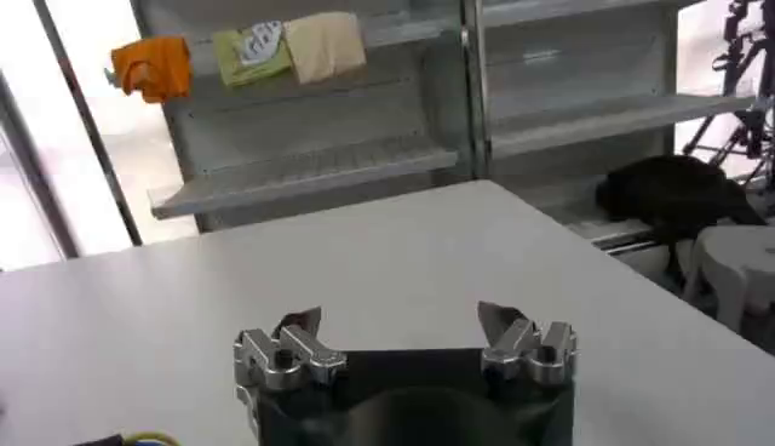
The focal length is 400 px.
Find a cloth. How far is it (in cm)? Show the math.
Location: (323, 40)
Edge pixels: (291, 54), (360, 37)
Apparent size = √((360 − 291)² + (54 − 37)²) = 71 px
Actual size ≈ 18.9 cm
Depth = focal length × actual size / apparent size = 400 × 18.9 / 71 = 106.5 cm
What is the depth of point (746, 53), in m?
1.523
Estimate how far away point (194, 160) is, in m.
1.466
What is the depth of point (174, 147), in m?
1.439
